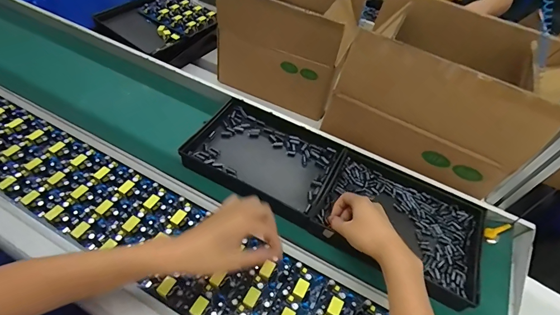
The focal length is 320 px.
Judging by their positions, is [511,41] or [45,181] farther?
[511,41]

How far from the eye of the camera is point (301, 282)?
41.4 cm

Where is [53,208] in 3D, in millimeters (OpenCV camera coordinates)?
(-316, 71, 431)

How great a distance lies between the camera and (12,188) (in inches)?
17.54

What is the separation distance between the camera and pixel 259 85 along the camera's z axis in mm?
849

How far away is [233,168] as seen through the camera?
20.37 inches

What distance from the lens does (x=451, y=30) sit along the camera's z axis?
62.1 centimetres

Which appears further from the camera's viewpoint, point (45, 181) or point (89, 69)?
point (89, 69)

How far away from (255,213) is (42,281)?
0.222m

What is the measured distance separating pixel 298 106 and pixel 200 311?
656 millimetres

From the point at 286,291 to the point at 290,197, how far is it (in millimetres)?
140

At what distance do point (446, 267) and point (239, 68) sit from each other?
627 mm

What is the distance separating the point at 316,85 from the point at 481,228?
528 millimetres

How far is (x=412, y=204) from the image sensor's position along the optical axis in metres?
0.518

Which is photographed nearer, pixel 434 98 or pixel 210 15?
pixel 434 98

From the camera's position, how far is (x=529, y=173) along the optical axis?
0.631 metres

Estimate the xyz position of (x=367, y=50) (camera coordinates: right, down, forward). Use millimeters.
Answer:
(123, -152, 464)

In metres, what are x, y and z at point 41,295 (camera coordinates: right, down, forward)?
(-0.236, 0.136, 0.305)

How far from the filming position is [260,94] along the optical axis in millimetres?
874

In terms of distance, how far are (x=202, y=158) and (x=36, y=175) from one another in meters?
0.249

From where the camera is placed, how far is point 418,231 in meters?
0.490

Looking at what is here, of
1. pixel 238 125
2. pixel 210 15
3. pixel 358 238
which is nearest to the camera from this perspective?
pixel 358 238

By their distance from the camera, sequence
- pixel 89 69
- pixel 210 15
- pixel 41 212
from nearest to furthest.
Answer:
pixel 41 212, pixel 89 69, pixel 210 15
